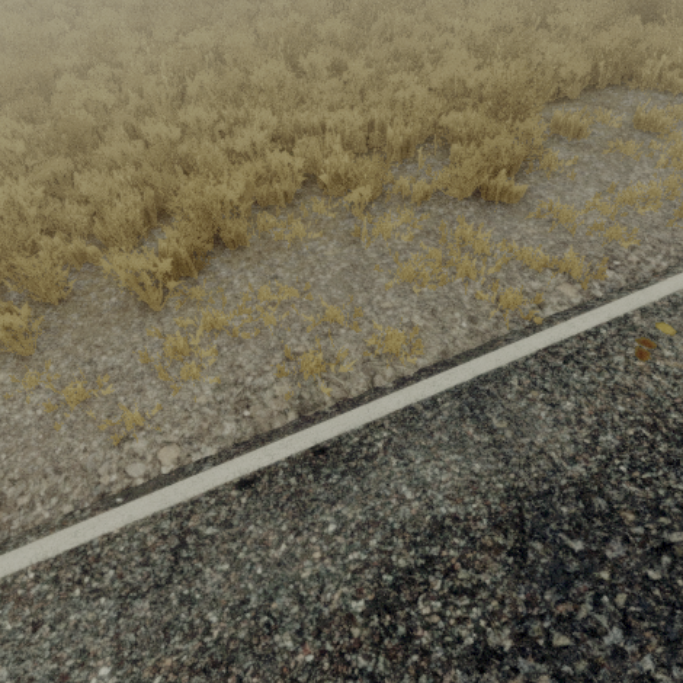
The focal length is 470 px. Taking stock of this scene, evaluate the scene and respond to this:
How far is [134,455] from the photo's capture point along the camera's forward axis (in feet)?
11.2

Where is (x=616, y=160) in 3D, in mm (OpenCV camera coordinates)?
(3415, -2218, 6468)

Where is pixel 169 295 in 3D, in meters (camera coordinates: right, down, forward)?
(-1.67, -0.43, 4.41)

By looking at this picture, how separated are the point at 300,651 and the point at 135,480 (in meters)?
1.71

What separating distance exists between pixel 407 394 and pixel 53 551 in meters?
2.77

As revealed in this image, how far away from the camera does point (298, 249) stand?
5.24m

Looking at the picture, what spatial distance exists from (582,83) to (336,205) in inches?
187

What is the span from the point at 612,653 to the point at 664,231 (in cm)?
454

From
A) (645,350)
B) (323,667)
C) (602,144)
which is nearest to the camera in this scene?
(323,667)

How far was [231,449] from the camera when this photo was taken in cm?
344

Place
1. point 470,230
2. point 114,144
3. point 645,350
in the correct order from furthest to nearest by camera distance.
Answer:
point 114,144 > point 470,230 > point 645,350

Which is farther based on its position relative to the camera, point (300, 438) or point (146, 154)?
point (146, 154)

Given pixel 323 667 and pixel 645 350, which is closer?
pixel 323 667

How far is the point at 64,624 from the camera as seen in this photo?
2474 mm

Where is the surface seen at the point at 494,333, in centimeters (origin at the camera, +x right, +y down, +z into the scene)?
(136, -5, 436)

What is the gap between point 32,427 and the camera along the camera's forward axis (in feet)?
11.8

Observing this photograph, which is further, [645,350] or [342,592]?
[645,350]

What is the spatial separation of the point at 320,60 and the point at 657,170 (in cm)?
522

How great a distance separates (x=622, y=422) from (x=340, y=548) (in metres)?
2.26

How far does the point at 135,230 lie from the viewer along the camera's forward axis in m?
5.19

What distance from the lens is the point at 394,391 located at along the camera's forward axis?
12.4ft

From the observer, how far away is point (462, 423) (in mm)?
3524

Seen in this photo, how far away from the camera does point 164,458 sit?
11.2 feet
